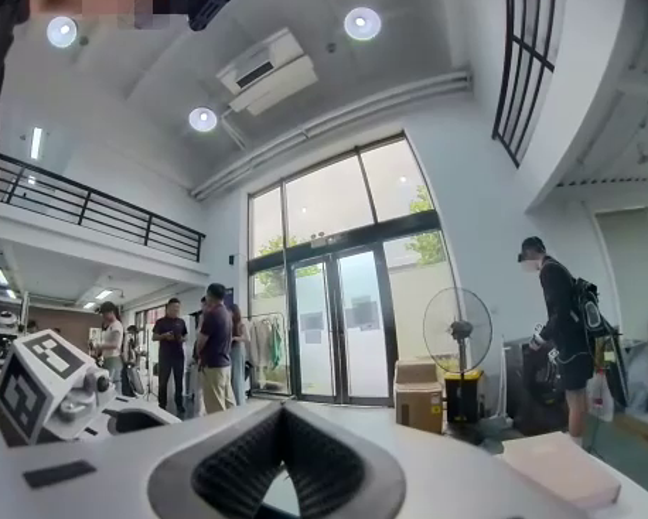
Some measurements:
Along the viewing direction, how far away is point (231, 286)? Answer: Estimated at 4.11 m.
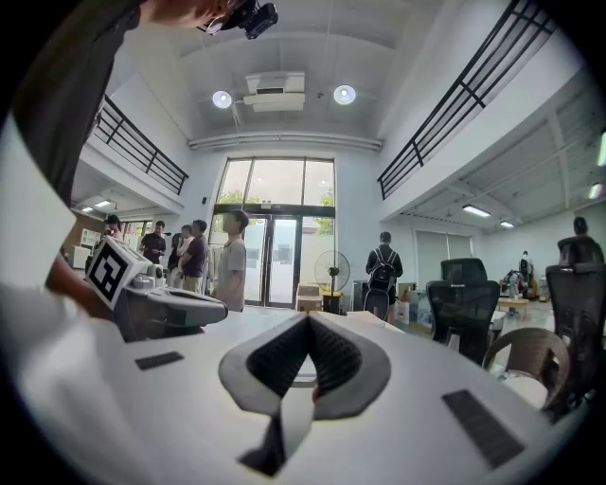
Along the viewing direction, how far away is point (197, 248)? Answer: Estimated at 1.76 m.
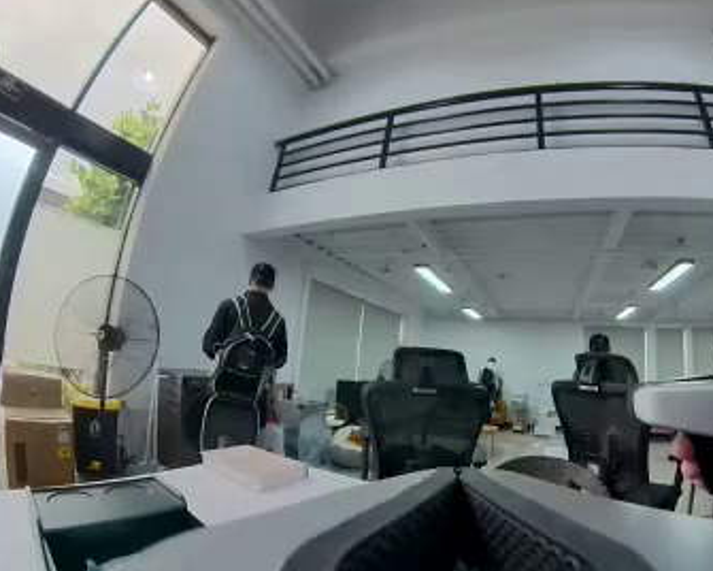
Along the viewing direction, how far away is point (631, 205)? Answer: Estimated at 1.89 m.
